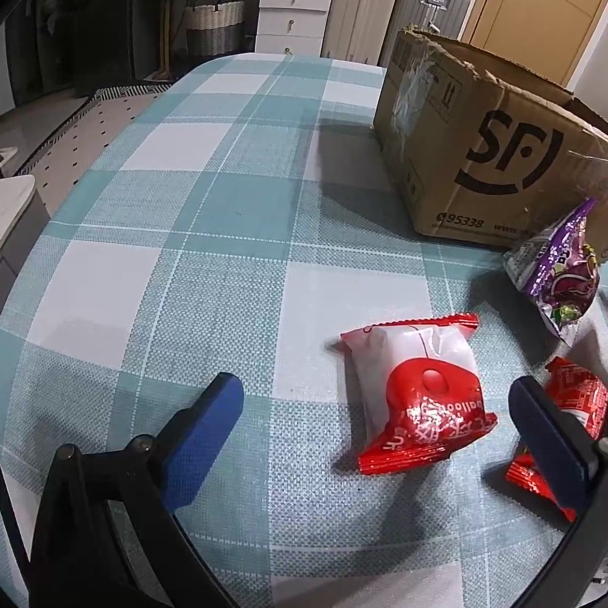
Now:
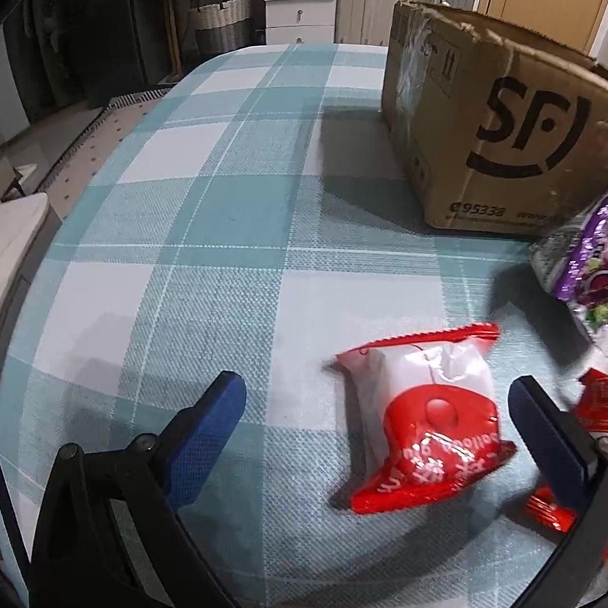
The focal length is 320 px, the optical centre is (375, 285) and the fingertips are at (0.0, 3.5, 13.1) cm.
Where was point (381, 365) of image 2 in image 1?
[383, 340]
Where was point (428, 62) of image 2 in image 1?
[428, 90]
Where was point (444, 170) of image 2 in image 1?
[435, 184]
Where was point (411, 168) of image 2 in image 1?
[402, 182]
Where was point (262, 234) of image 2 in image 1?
[267, 229]
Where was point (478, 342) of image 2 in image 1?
[461, 328]
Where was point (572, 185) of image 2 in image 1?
[543, 203]
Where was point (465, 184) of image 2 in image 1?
[451, 197]
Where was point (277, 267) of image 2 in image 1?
[282, 258]
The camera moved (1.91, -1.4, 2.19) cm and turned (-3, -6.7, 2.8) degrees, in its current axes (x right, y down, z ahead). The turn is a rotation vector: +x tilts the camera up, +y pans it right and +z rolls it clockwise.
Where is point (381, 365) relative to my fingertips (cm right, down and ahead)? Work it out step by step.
Same point in image 1: (383, 340)
Lens distortion: small
With the camera's turn undone = (383, 340) rotated by (3, 6.7, -2.8) degrees = (423, 322)
Disparity in y = 322 - 365 = -43 px
Pixels from centre = 322 - 285 = 37 px
Depth = (focal length * move down - pixels from centre * move ahead) / disparity = (320 * (-1.4) - 37 * 2.19) / (-43) = (-448 - 81.03) / (-43) = -529.03 / (-43) = 12.3 cm
Right of the camera = (x - centre x) * depth / focal length = (381 - 375) * 12.3 / 320 = 0.2 cm
Down from the camera = (y - centre y) * depth / focal length = (365 - 285) * 12.3 / 320 = 3.1 cm
Offset = (right, down, depth) - fingertips = (0.2, 3.1, 12.3) - (0.0, 3.5, 13.1) = (0.2, -0.4, -0.8) cm
Is that point where the fingertips would close? yes
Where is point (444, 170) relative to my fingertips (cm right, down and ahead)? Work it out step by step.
Same point in image 1: (435, 184)
Lens distortion: too large to triangulate
Depth: about 15.7 cm
Right of the camera: about 3.6 cm
Down from the camera: about -6.0 cm
Offset = (right, down, depth) - fingertips = (3.6, -6.0, 15.7) - (0.0, 3.5, 13.1) = (3.6, -9.5, 2.6) cm
Is that point where the fingertips would close? no
